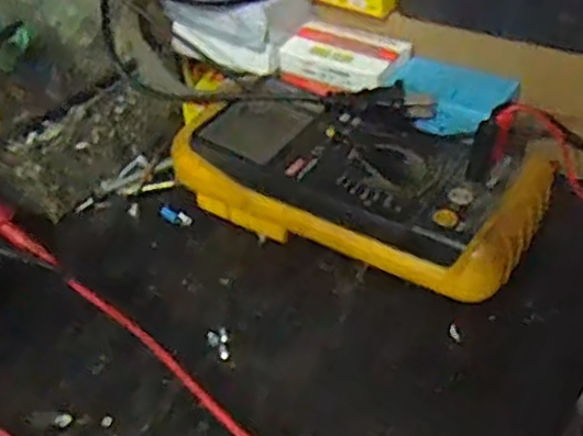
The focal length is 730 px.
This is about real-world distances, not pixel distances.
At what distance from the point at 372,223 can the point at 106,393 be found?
147mm

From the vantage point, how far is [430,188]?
363 millimetres

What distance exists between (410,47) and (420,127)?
5.6 centimetres

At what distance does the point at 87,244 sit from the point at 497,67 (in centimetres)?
25.2

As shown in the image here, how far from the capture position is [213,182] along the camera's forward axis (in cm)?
38.9

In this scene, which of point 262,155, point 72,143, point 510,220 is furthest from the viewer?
point 72,143

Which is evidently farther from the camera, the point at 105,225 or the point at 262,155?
the point at 105,225

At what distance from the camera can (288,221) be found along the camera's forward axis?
37.5 cm

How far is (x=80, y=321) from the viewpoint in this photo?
356 mm

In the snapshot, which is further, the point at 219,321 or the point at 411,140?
the point at 411,140

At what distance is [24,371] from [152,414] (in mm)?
69

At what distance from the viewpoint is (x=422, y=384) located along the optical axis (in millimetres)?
318

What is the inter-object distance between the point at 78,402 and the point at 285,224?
0.13 m

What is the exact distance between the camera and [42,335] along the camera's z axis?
0.35 metres

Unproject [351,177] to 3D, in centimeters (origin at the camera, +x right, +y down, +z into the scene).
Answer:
(3.1, -2.1, 37.7)

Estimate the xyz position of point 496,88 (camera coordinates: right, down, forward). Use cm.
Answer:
(11.4, -7.2, 40.4)

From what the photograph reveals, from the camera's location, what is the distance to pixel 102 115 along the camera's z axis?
17.38 inches

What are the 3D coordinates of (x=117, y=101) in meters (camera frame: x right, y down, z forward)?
(-0.107, -0.071, 0.446)

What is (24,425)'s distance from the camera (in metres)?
0.32

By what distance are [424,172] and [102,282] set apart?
181 mm

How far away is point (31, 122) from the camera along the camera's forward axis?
0.42 meters

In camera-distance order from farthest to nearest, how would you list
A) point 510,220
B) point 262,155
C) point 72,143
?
point 72,143 → point 262,155 → point 510,220

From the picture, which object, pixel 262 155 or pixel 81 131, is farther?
pixel 81 131
